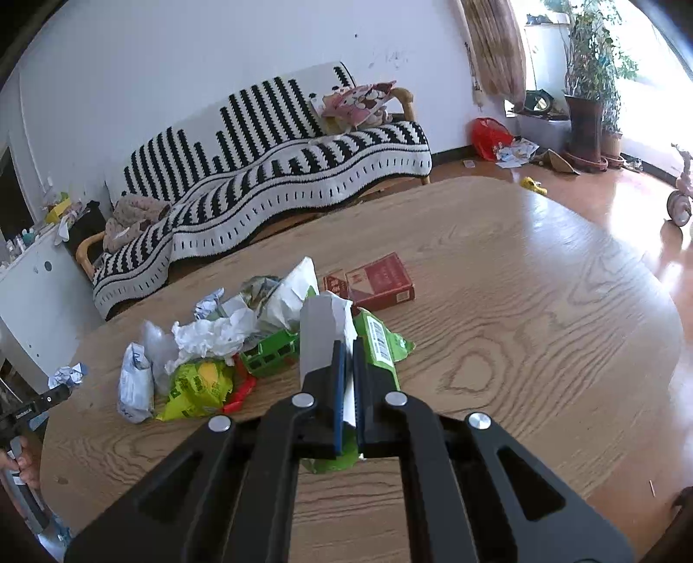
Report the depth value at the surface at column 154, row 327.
31.5 centimeters.

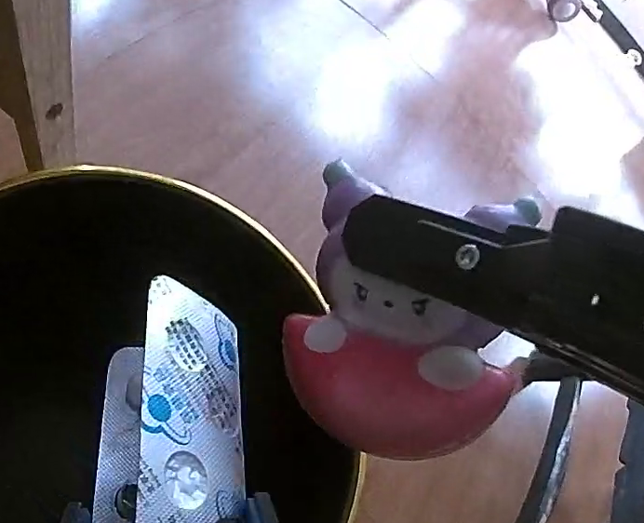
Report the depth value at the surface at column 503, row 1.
187.1 centimeters.

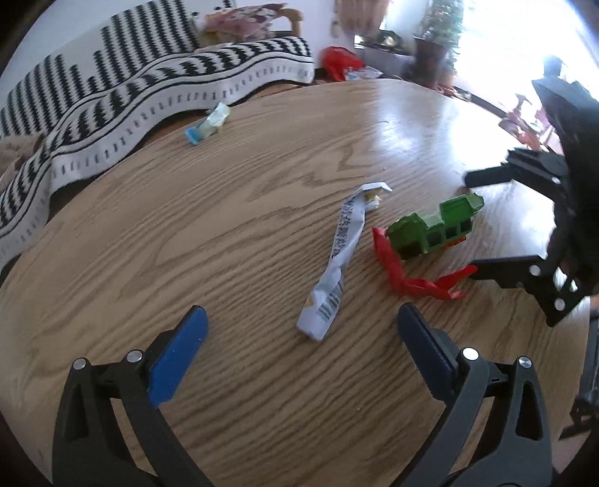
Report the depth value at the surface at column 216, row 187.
17.8 centimeters.

